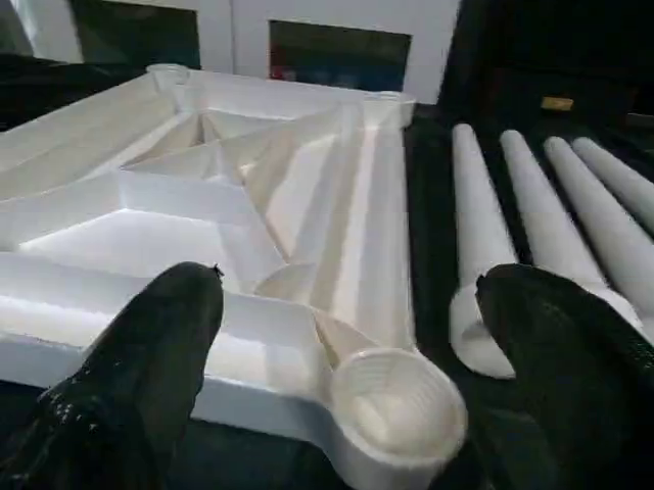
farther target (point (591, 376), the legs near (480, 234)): the legs near (480, 234)
